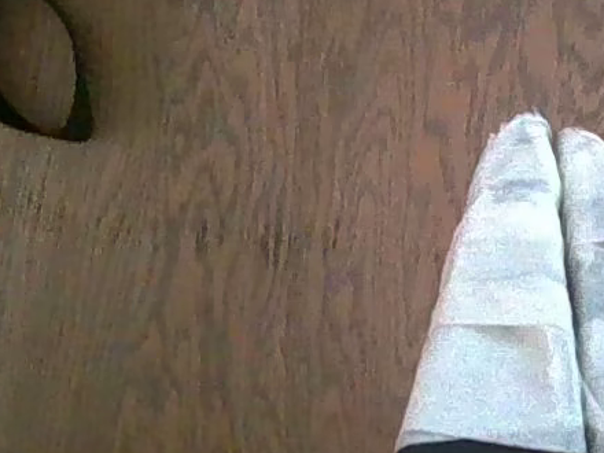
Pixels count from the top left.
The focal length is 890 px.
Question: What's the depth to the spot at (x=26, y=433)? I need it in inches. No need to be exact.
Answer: Approximately 25 inches

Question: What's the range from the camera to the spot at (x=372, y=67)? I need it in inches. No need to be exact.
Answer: Approximately 23 inches

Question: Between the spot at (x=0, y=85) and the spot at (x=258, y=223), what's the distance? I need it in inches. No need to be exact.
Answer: Approximately 8 inches

